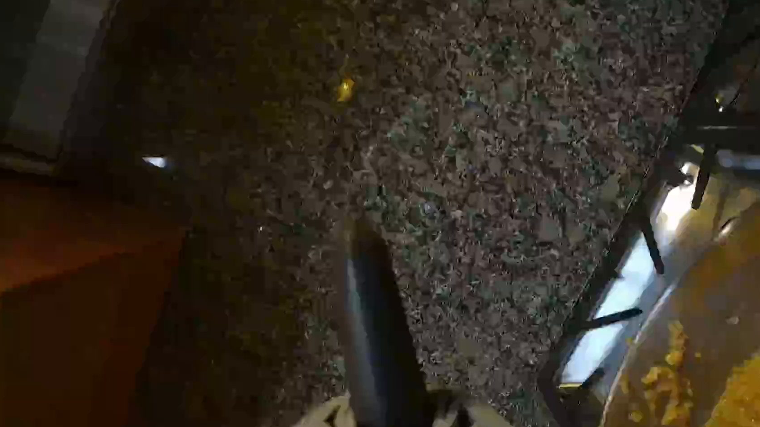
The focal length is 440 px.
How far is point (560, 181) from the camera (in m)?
0.50
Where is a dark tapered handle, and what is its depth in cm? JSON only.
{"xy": [386, 383], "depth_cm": 10.3}
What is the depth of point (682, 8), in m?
0.46
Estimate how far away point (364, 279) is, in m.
0.12
